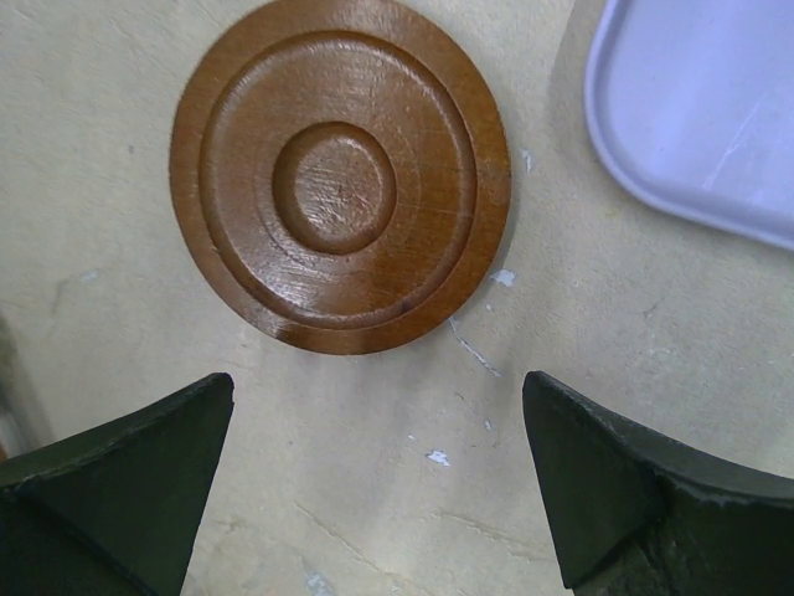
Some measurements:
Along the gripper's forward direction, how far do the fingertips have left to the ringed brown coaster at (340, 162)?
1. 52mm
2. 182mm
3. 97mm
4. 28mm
1. 52mm
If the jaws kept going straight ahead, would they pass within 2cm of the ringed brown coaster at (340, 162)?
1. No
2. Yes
1. No
